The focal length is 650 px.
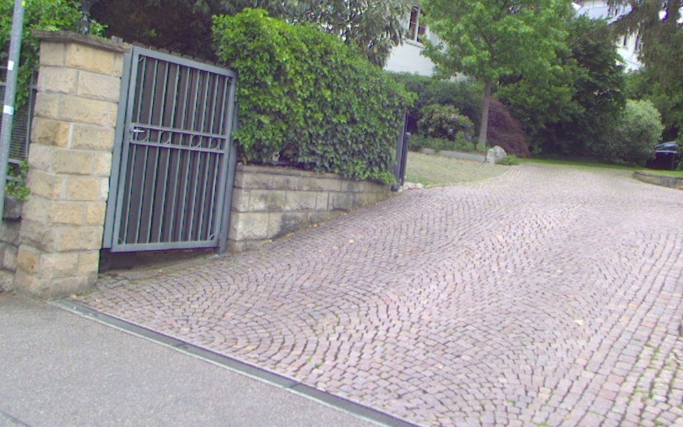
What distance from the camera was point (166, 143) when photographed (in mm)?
6257

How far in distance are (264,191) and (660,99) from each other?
3150 cm

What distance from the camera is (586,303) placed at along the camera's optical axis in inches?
225

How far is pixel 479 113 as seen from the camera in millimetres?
21492

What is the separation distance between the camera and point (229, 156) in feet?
22.7

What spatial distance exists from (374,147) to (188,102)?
3.15 meters

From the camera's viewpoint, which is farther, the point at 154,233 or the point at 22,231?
the point at 154,233

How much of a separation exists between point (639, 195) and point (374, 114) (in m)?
6.33

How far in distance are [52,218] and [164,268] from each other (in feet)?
4.65

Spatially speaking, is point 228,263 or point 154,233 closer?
point 154,233

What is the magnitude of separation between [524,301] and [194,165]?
3.41 meters

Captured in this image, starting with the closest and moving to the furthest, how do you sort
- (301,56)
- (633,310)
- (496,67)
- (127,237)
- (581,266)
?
1. (633,310)
2. (127,237)
3. (581,266)
4. (301,56)
5. (496,67)

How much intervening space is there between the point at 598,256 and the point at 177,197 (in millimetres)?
4485

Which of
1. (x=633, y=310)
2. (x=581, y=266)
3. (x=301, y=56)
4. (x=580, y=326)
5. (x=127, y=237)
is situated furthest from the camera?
(x=301, y=56)

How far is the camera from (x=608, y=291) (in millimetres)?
6022

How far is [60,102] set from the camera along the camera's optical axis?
5.22 metres

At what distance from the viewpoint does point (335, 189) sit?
844 cm

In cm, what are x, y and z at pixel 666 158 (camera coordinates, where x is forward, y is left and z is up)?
(2793, -1427, 232)

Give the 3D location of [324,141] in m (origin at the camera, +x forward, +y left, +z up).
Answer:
(8.04, 0.21, 0.87)

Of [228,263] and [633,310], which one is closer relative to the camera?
[633,310]

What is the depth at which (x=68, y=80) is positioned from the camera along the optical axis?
519 centimetres

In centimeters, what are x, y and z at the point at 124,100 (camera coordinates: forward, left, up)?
(578, 191, 96)

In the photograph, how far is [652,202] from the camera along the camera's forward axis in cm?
1112
